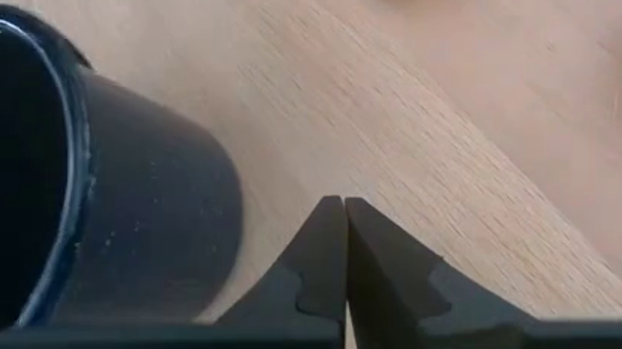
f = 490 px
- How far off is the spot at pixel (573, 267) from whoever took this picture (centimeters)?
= 14
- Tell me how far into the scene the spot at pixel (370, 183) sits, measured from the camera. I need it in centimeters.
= 17
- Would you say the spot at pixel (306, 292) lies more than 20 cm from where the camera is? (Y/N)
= N
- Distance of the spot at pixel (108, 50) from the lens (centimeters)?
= 22
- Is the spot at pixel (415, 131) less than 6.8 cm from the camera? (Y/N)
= N
